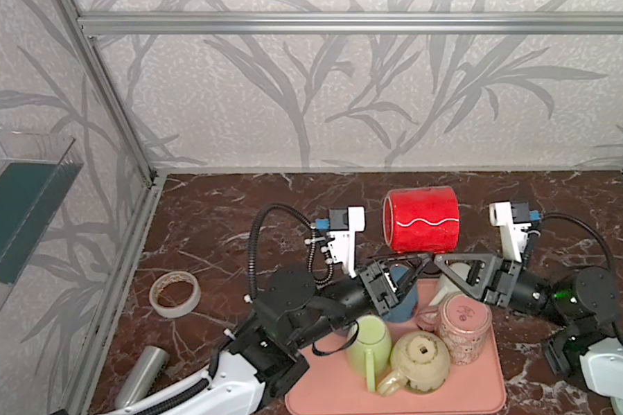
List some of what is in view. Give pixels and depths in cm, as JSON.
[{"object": "tape roll", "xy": [185, 308], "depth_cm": 98.6}]
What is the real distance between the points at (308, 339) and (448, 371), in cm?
33.1
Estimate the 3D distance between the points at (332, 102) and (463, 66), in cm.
29.4
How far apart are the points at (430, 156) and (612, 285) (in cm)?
68.7
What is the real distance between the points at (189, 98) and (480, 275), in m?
0.780
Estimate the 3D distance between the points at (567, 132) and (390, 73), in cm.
45.8
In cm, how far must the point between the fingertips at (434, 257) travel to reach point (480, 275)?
6.6
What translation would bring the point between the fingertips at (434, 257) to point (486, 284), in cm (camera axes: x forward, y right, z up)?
-2.7, 6.6, -3.3
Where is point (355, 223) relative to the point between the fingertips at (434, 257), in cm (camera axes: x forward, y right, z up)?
-4.4, -10.7, 4.7
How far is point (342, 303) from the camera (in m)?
0.636
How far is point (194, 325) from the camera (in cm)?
98.7
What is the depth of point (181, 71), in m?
1.070
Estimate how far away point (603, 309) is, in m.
0.604
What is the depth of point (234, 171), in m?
1.251
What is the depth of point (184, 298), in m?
1.018
